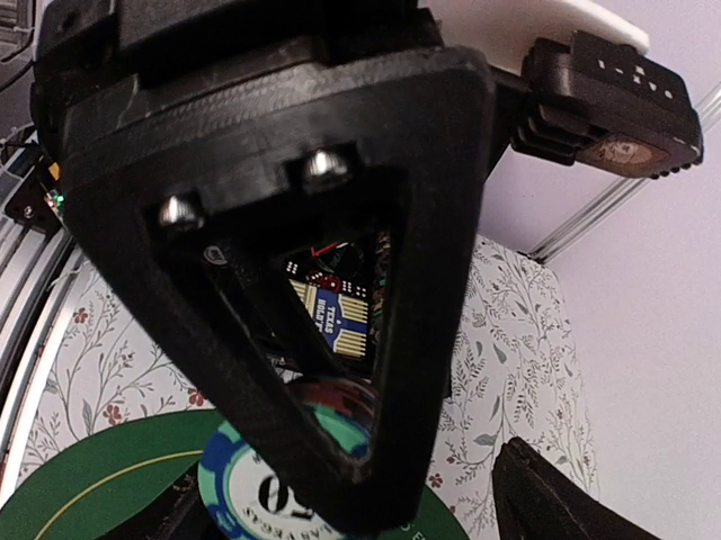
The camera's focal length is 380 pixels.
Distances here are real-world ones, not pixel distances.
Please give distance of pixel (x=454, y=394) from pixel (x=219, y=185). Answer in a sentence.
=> I get 42.7 cm.
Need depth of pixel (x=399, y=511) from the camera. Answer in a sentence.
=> Its depth is about 6.1 cm.
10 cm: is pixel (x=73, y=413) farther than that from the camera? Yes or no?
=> yes
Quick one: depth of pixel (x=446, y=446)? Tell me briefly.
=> Roughly 37.9 cm.
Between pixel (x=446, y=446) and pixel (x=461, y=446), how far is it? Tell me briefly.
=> Somewhere around 2.2 cm.
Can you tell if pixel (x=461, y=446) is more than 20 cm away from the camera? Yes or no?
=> yes
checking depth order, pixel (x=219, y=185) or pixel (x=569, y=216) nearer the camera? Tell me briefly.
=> Going with pixel (x=219, y=185).
